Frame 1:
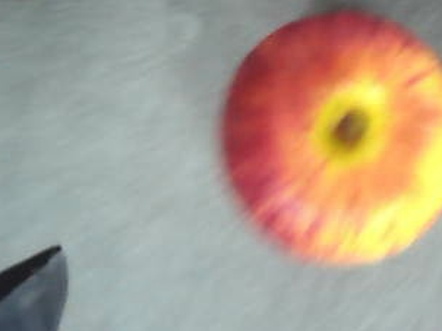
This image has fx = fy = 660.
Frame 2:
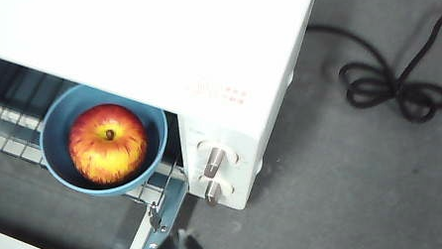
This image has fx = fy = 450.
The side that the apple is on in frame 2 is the left.
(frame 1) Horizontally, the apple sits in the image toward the right.
